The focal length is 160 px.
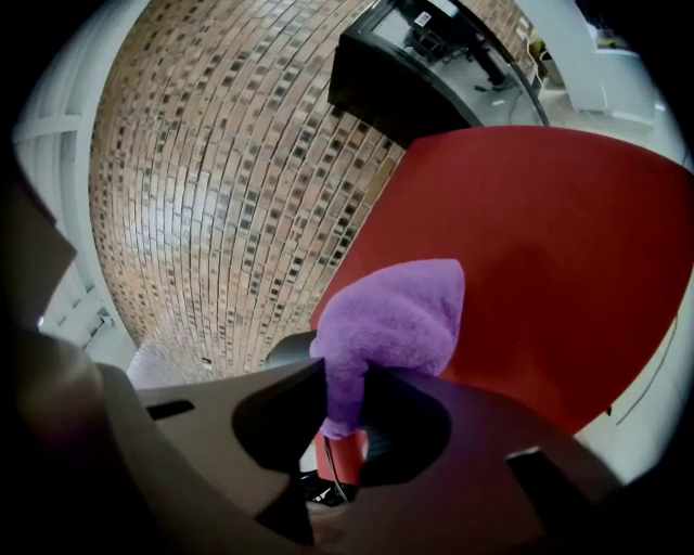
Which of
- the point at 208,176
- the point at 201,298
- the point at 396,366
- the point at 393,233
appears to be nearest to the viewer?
the point at 396,366

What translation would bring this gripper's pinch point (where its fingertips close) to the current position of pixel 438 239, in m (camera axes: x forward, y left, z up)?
(0.133, -0.157, 0.110)

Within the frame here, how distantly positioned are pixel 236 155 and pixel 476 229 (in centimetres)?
82.4

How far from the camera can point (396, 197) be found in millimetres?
396

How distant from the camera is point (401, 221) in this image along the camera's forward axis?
13.60 inches

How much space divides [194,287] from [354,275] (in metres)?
1.017

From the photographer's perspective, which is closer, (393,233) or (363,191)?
(393,233)

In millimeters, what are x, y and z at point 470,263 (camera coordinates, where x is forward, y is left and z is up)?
(181, -161, 14)

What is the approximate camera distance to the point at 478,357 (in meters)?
0.136

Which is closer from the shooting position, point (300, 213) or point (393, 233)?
point (393, 233)

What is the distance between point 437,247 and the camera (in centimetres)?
23.7

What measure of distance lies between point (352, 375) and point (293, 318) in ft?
3.496

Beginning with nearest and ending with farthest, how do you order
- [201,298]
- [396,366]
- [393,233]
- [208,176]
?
[396,366]
[393,233]
[208,176]
[201,298]

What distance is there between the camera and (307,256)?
0.828 meters

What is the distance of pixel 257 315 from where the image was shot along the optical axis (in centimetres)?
100.2

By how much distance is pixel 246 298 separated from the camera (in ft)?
2.986

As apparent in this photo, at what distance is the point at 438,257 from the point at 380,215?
0.262 meters

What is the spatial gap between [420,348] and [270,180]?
2.511 ft

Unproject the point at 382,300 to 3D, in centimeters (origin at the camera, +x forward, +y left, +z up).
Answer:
(9.6, -2.2, -1.6)

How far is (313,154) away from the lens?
1.883 ft

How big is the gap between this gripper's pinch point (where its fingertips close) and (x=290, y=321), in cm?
107.5

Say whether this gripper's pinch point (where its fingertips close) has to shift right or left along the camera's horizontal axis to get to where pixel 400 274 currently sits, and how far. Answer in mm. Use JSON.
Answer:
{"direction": "right", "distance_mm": 42}

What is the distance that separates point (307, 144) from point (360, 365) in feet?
2.472

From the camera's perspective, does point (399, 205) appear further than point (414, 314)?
Yes

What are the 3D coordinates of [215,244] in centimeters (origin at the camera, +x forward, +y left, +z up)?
(69.6, 66.0, 15.2)

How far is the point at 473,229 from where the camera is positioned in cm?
18.7

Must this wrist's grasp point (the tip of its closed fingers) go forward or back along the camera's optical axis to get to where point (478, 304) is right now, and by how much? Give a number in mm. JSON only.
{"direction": "forward", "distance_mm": 51}
